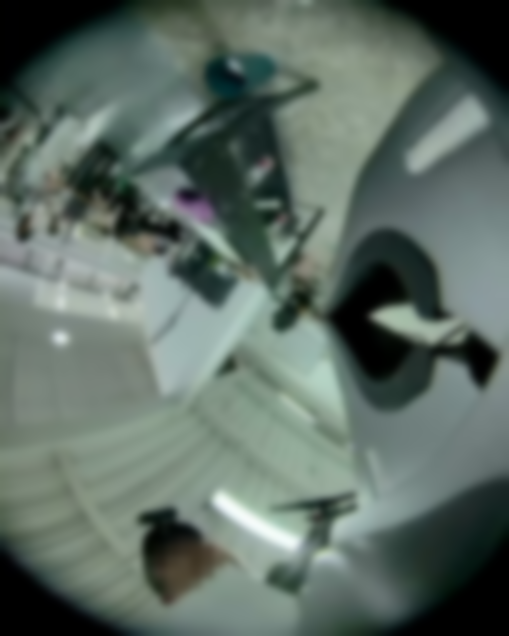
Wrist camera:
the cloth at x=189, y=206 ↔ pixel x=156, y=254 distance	14.7 feet.
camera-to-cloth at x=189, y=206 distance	1.1 feet.
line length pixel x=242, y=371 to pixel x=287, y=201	12.4 feet.
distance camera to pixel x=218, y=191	1.1 feet.
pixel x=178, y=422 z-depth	5.5 feet.
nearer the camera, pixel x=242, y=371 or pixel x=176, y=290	Pixel x=176, y=290.
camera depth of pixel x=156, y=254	12.2 feet.
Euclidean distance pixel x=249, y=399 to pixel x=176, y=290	9.6 feet.
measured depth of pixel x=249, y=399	10.8 feet.
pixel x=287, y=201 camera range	2.5 feet.
